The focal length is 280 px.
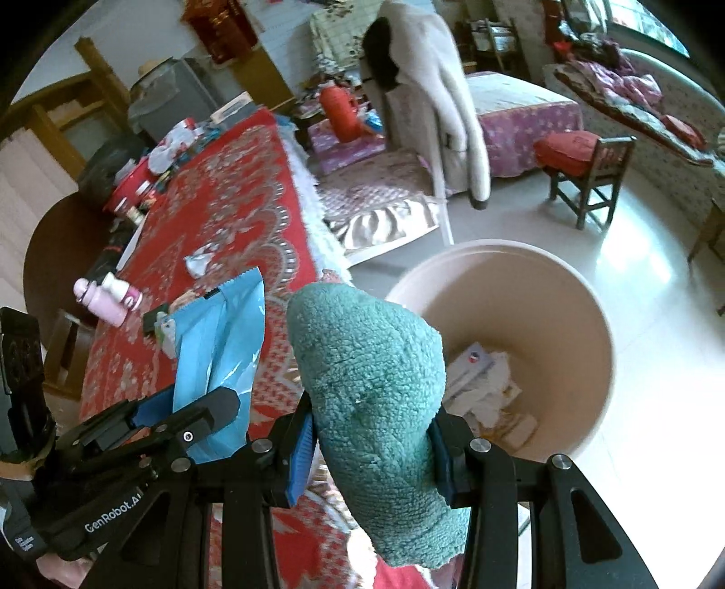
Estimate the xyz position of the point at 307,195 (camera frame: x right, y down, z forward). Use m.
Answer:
(-0.122, -0.270, 0.548)

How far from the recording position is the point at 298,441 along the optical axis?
7.9cm

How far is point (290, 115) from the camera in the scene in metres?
2.039

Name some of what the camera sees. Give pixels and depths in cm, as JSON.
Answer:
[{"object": "round beige plastic bin", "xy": [585, 317], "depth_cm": 22.8}]

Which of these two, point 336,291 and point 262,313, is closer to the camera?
point 336,291

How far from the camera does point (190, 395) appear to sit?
13.4 cm

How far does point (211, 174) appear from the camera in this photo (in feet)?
2.157

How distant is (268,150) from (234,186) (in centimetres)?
14.6

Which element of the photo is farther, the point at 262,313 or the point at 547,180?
the point at 547,180

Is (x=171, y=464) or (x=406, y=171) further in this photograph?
(x=406, y=171)

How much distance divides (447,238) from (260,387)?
78.7 centimetres

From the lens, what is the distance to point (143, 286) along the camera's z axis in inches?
20.40

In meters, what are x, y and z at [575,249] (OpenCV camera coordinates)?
(0.917, -0.312, 0.932)

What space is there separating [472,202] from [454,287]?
51.4cm

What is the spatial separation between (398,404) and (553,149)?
128.8 centimetres

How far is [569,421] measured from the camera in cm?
24.1

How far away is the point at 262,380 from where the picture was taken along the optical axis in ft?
0.818

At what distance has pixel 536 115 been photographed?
90.6 cm
